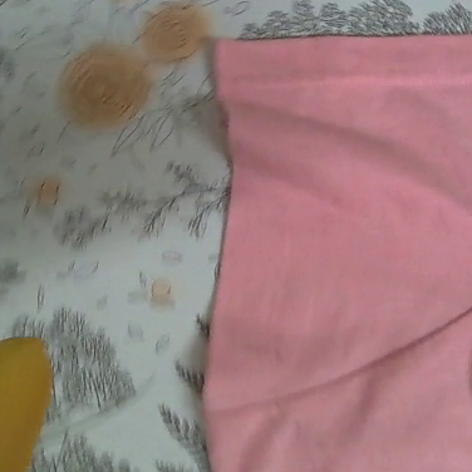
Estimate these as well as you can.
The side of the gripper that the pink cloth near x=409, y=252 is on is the right.
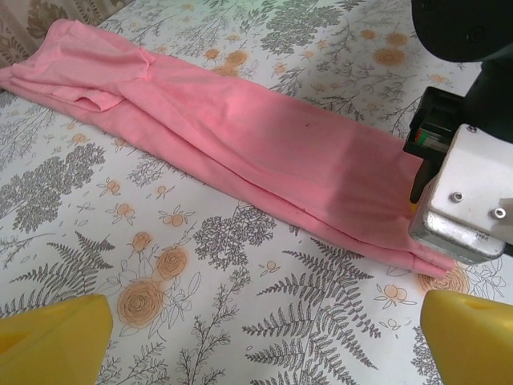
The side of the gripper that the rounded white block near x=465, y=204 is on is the right.
